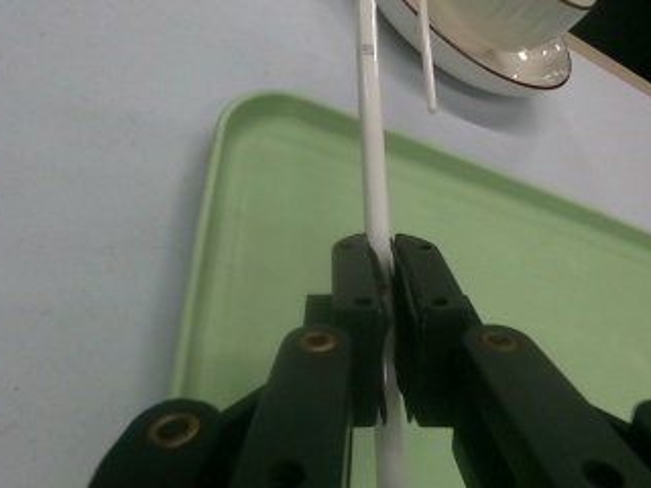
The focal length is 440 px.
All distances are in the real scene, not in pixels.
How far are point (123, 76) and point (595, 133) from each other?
1.165ft

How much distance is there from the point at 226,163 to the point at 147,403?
0.283 ft

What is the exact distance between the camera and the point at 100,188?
144 mm

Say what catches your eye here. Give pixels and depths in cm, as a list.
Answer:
- white chopstick (373, 151): 11.7 cm

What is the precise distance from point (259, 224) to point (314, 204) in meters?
0.027

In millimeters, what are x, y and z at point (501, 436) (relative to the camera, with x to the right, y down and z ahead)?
(22, 24, 55)

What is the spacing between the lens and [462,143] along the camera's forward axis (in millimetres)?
258

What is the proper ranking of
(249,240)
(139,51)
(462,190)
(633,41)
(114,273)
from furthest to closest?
(633,41) → (462,190) → (139,51) → (249,240) → (114,273)

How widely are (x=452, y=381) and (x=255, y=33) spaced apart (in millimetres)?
198

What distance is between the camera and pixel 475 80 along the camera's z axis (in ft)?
0.854

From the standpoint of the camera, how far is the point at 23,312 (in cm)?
11.8

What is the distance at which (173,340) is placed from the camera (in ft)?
0.434

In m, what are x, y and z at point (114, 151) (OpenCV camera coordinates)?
(-0.072, -0.032, 0.152)

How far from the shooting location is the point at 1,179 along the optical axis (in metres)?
0.131

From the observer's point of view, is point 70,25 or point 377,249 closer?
point 377,249

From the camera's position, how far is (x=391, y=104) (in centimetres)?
24.3

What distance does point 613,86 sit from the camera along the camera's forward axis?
0.435 meters

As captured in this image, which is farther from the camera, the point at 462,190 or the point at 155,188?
the point at 462,190
